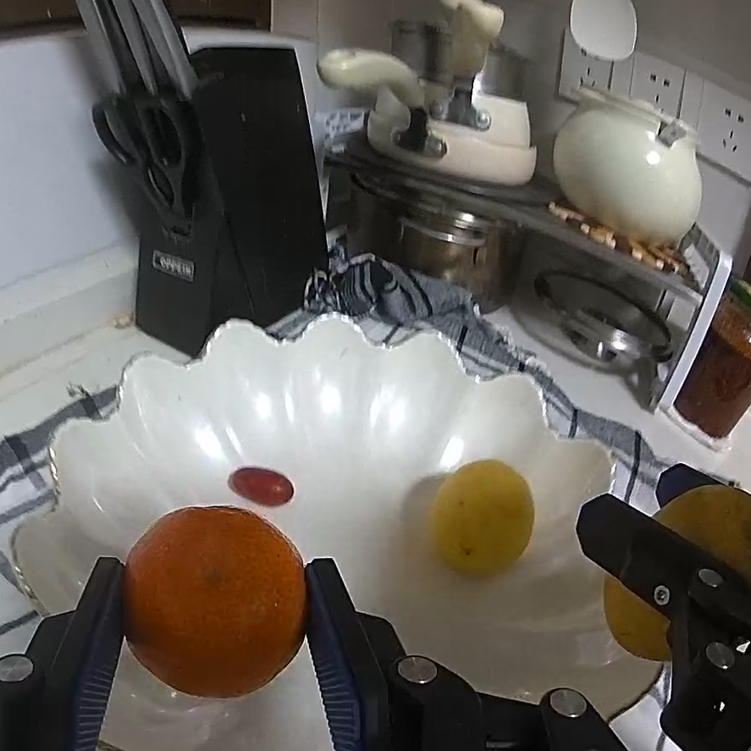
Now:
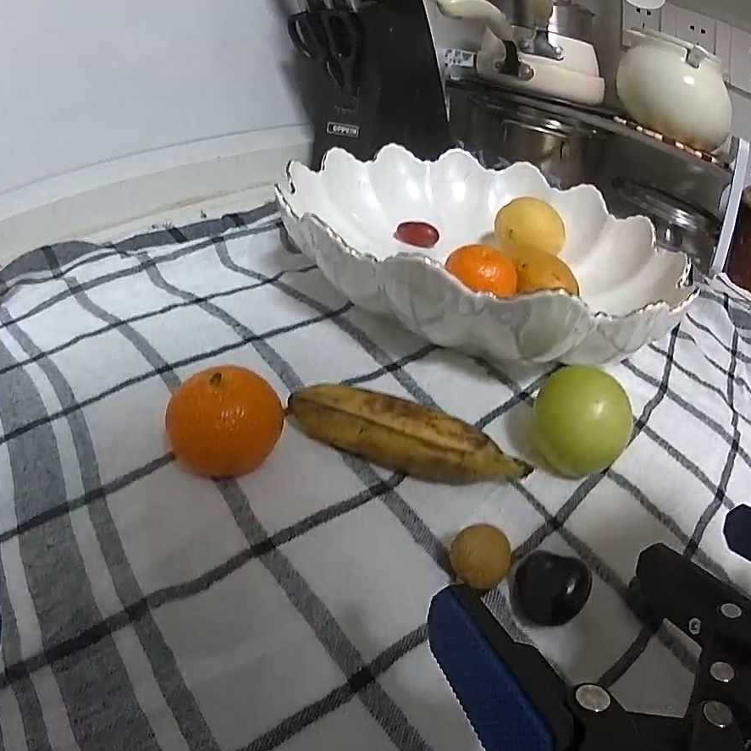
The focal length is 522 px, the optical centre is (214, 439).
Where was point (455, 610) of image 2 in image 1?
on the gripper
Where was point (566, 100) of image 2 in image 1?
[486, 186]
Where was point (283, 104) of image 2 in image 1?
[98, 221]
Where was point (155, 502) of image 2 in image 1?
out of view
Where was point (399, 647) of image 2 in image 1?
out of view
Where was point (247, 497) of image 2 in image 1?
out of view
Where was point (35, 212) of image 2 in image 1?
out of view
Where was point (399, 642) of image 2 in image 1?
out of view
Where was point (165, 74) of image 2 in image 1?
out of view
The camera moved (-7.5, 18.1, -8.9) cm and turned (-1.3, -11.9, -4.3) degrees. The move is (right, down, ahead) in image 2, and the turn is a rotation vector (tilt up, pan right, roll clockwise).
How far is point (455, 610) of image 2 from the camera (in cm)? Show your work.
Match in image 1: it moves with the camera, so can't triangulate
Estimated depth ≈ 9.6 cm
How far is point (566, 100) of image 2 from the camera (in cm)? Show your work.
Match in image 1: (486, 186)
Lens distortion: too large to triangulate
Estimated depth ≈ 41.0 cm
